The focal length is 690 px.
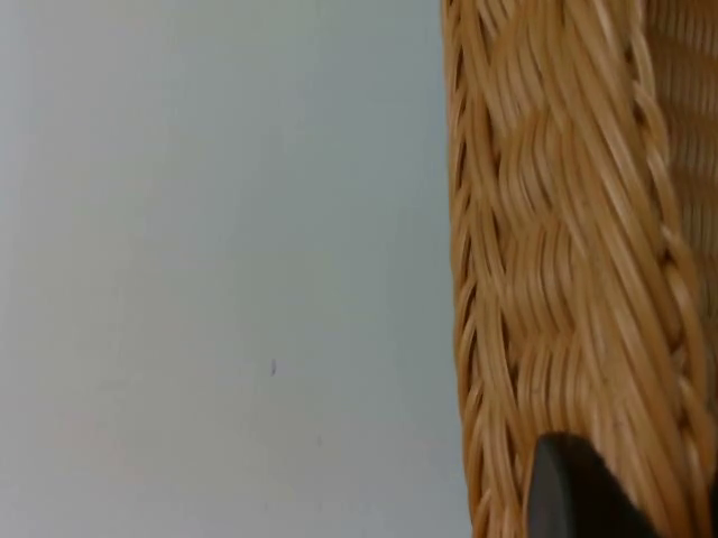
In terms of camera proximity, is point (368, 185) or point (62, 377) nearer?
point (62, 377)

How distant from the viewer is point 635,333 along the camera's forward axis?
0.347 ft

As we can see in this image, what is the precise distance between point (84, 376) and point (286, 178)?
0.13 meters

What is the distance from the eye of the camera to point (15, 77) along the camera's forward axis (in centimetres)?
29.5

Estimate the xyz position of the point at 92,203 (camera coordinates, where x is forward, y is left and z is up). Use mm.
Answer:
(292, 114, 33)

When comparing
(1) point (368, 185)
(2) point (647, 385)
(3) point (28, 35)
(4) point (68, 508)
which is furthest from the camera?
(1) point (368, 185)

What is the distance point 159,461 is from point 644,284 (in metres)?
0.22

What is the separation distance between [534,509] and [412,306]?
0.23m

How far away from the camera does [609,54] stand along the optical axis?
117 millimetres

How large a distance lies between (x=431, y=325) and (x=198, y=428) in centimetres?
12.9

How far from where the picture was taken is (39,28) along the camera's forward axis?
1.006ft

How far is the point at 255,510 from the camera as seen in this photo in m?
0.28

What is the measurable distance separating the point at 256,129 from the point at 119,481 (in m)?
0.17

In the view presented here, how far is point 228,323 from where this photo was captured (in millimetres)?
302

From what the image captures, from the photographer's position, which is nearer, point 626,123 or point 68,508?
point 626,123

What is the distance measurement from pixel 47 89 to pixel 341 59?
0.15 meters

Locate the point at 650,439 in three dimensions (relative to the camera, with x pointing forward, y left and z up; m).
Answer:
(0.102, -0.042, -0.023)

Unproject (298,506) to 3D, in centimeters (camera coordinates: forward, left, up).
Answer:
(29.1, 2.7, -9.5)

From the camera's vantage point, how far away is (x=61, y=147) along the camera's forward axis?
0.965 feet

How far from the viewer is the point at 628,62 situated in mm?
118

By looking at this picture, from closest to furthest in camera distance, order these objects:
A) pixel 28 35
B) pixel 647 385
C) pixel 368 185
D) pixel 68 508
1. pixel 647 385
2. pixel 68 508
3. pixel 28 35
4. pixel 368 185

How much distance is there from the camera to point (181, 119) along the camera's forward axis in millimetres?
324

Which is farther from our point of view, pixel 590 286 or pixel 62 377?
pixel 62 377
